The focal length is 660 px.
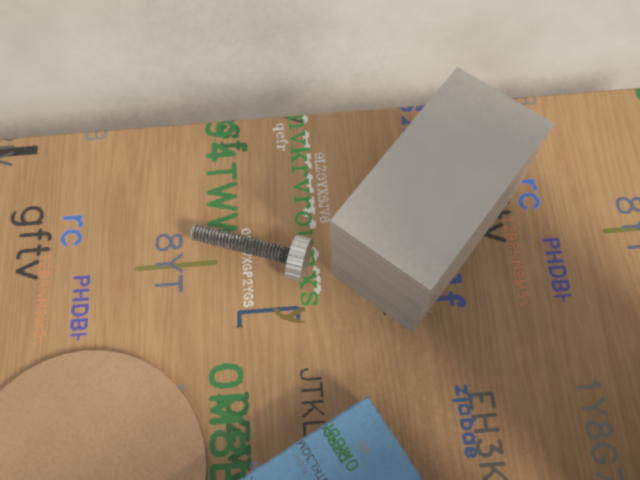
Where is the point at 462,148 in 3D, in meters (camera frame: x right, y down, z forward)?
(0.053, -0.034, 0.245)

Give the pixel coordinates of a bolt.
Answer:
(260, 248)

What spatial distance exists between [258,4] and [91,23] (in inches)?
3.28

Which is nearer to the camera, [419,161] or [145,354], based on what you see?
[419,161]

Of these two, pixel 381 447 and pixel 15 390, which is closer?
pixel 381 447

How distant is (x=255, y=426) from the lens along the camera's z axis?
0.885ft

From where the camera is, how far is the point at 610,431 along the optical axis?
265 millimetres

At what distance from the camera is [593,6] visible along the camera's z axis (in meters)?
0.344

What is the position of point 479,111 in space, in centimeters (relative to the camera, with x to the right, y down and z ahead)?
(6.0, -4.9, 25.1)

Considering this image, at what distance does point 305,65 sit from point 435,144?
14.9 cm

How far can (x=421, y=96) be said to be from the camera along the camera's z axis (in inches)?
16.11

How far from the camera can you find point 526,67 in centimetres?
38.9

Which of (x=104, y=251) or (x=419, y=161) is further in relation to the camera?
(x=104, y=251)

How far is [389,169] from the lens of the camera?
0.797 feet

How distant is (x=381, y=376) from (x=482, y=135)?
106 millimetres

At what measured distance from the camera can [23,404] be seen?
10.69 inches

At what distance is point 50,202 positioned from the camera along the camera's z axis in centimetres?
31.0

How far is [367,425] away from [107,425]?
106 mm
